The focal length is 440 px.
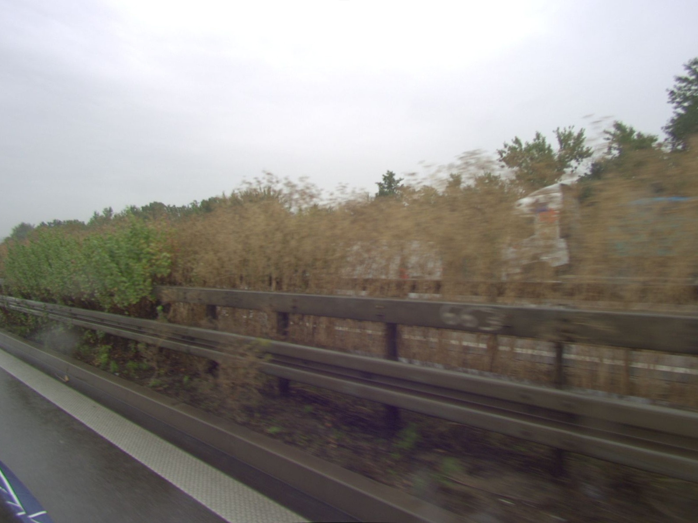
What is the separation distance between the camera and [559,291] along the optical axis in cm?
322

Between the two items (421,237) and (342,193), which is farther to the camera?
(342,193)

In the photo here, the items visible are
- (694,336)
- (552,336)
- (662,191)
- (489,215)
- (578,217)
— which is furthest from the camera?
(489,215)

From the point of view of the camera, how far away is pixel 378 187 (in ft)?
127

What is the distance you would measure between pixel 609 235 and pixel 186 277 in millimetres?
4830

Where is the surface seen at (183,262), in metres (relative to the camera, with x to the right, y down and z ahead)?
(-2.35, 0.01, 6.20)

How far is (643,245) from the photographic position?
2656 mm

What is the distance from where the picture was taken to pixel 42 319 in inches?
353

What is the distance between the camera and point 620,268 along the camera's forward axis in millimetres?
2582

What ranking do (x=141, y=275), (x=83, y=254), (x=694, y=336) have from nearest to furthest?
(x=694, y=336), (x=141, y=275), (x=83, y=254)

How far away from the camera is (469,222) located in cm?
316

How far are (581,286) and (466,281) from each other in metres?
1.00

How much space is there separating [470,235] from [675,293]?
4.53ft

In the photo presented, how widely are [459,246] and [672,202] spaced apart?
144 cm

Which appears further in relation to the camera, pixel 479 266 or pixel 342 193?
pixel 342 193

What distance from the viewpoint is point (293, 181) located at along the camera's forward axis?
475 cm

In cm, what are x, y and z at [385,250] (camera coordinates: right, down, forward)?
(30, -9, 356)

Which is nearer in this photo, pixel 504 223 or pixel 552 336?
pixel 552 336

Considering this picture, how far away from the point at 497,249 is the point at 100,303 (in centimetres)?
614

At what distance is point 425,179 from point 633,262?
2.02 meters

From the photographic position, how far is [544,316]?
2624 millimetres

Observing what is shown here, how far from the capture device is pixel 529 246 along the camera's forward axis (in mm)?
3251

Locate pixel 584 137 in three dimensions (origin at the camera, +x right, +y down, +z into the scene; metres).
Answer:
(1.84, -0.94, 3.40)
